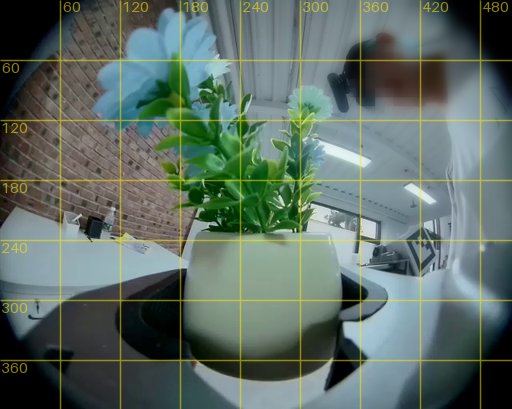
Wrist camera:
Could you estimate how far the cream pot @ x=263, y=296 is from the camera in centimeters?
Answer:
5.5
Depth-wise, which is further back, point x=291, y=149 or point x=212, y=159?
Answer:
point x=291, y=149
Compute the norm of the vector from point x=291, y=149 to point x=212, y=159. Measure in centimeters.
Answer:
7.5
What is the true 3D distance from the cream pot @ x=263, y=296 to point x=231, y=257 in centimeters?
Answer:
2.8
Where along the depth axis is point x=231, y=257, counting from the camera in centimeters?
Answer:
6.6
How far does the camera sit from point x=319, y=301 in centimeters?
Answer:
5.2
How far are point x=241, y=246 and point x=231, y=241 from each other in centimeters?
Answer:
0.7
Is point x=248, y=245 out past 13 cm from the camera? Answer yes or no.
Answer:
No
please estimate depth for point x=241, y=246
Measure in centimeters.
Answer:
7.0
